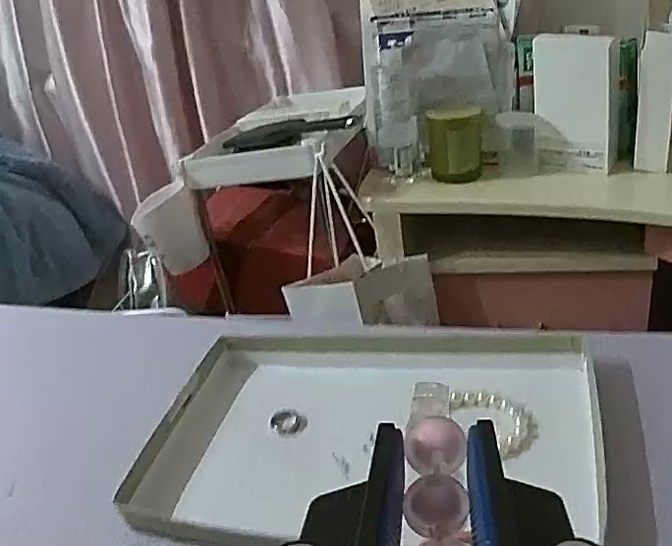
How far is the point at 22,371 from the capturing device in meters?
0.563

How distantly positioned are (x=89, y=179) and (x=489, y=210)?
3.236ft

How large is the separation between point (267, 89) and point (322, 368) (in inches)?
32.33

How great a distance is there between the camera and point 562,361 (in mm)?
416

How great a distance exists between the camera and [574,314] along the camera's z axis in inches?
31.64

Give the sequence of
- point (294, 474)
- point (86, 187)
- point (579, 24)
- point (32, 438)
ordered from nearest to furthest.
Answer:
point (294, 474), point (32, 438), point (579, 24), point (86, 187)

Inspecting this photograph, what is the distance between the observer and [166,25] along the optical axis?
42.23 inches

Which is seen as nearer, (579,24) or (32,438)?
(32,438)

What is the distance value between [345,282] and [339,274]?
1.8 cm

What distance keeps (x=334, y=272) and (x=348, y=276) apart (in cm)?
2.2

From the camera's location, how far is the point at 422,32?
0.789 m

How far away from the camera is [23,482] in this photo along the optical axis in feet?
1.373

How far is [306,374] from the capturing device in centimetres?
47.4

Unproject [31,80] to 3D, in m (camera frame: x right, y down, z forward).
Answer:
(-0.741, -0.454, 1.270)

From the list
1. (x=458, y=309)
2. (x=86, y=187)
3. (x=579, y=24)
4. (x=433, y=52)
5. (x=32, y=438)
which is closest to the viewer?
(x=32, y=438)

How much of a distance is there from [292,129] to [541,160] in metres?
0.354

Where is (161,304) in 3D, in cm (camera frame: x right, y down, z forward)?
(-30.3, 5.3, 102.1)

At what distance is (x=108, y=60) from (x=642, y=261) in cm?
105.8

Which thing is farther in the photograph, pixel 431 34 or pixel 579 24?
pixel 579 24

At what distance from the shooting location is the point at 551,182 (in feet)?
2.504

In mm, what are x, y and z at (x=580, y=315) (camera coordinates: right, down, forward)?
(341, 60, 801)

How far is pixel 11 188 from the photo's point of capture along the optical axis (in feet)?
3.639
